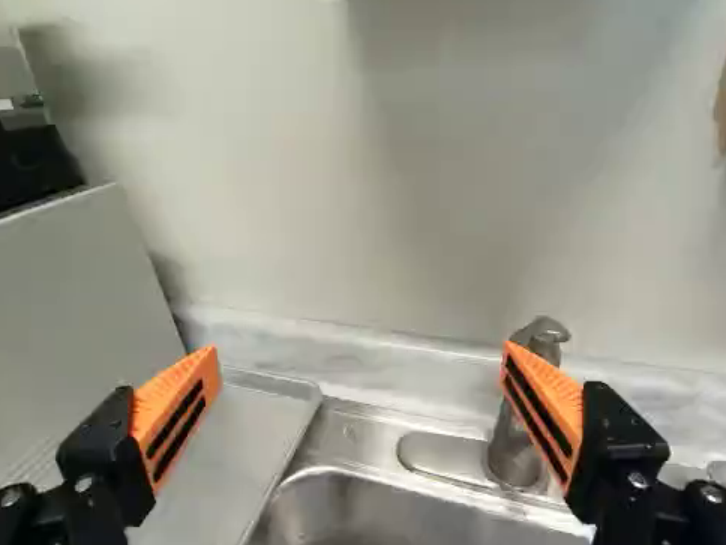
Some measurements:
Input: What's the depth of the surface at <708, 391> in this frame, in cm? Roughly is fine. Use a full sentence.
Output: The surface at <708, 391> sits 40 centimetres from the camera.
Input: Quick check: how far is the surface at <485, 203> from the surface at <683, 526>, in cm? Roughly is fine. Use a full sentence.
Output: The distance of the surface at <485, 203> from the surface at <683, 526> is about 33 centimetres.
Input: I'd like to know which is nearer the camera: the surface at <515, 371> or the surface at <485, 203>. Use a full sentence.
Output: Comparing how far the surface at <515, 371> and the surface at <485, 203> are from the camera, the nearer is the surface at <515, 371>.
Input: Estimate the distance between the camera and the surface at <113, 466>. [cm] Roughly is fine. Use a full sentence.
Output: The camera sees the surface at <113, 466> at a depth of 11 centimetres.
Input: What is the distance between the camera and the surface at <683, 526>, in cm? Roughly is fine. Use a full sentence.
Output: In this image, the depth of the surface at <683, 526> is roughly 10 centimetres.
Input: quick q: the surface at <432, 254> under 60 centimetres from the cam? True or false?
Output: true
